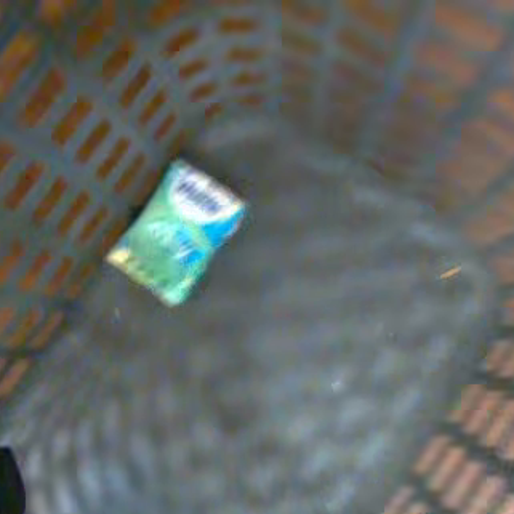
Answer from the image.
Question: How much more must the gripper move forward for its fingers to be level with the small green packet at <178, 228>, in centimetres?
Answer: Around 22.1 centimetres.

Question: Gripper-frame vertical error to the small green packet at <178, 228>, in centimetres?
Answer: Down by 3.1 centimetres.

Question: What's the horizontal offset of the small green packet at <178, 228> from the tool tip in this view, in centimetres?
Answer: Left by 6.2 centimetres.

